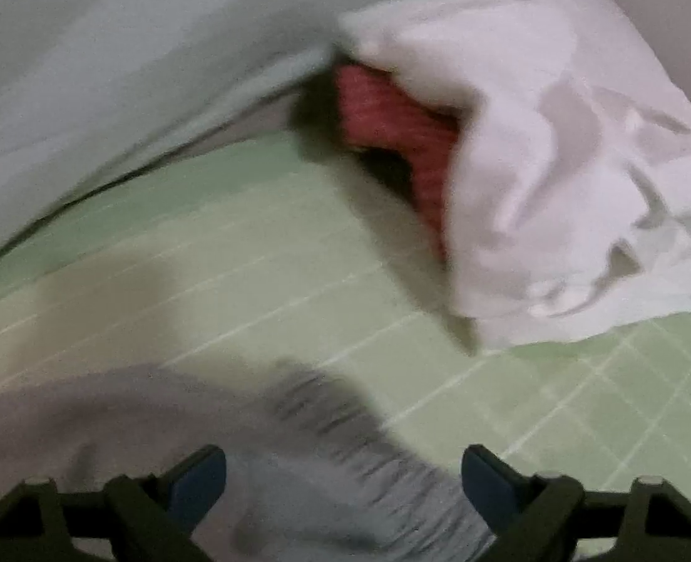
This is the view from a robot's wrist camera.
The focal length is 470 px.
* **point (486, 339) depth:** 0.234 m
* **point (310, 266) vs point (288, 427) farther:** point (310, 266)
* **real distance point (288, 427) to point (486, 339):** 0.110 m
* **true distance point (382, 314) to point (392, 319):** 0.007 m
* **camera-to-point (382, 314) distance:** 0.266 m
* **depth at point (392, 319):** 0.264 m
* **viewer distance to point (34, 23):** 0.187 m
